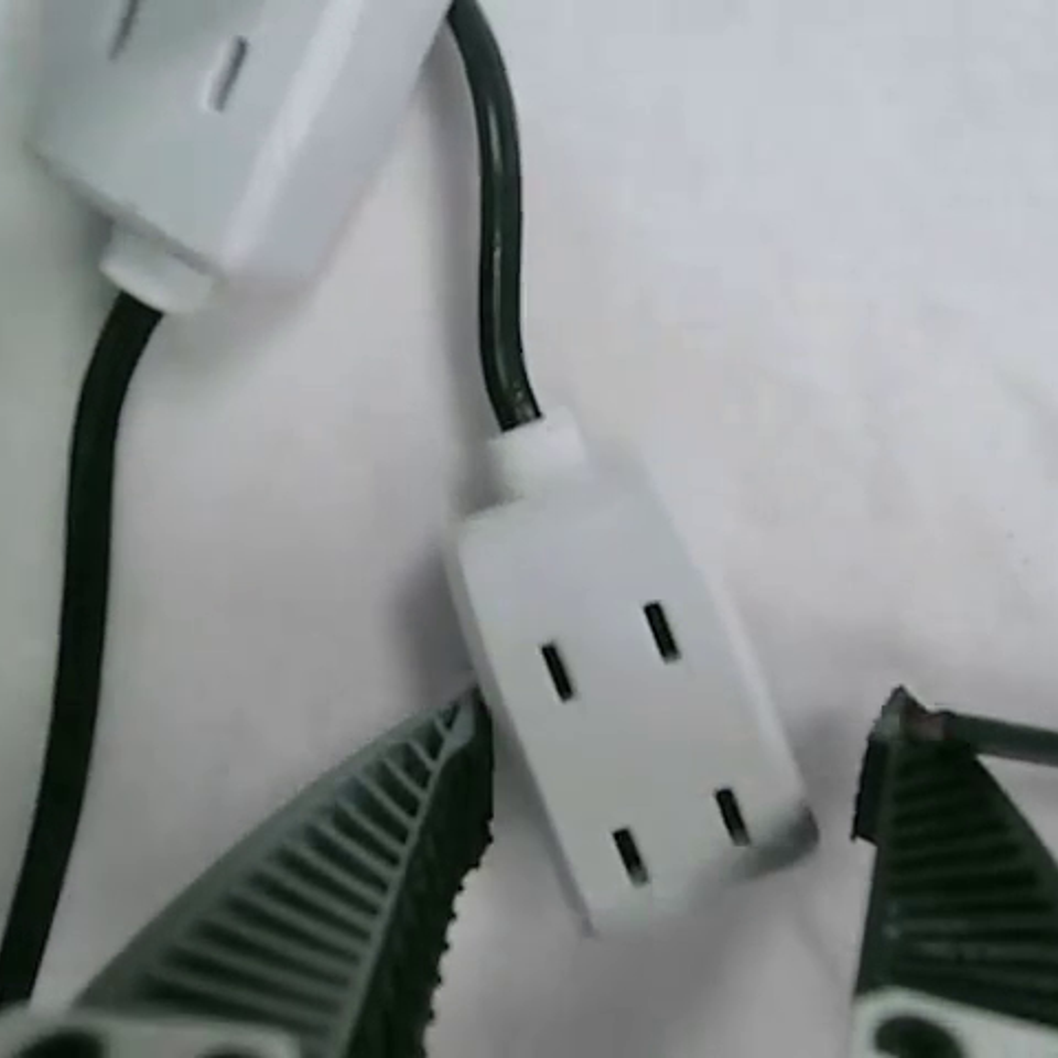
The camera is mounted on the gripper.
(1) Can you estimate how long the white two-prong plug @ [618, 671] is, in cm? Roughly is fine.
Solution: 6 cm, roughly.
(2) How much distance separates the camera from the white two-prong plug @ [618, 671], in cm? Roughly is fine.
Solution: Its depth is about 11 cm.
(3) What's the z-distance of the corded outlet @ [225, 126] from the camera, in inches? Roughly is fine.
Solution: Maybe 4 in.
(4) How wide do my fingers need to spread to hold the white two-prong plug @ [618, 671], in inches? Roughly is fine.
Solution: About 1 in, judging by the image.
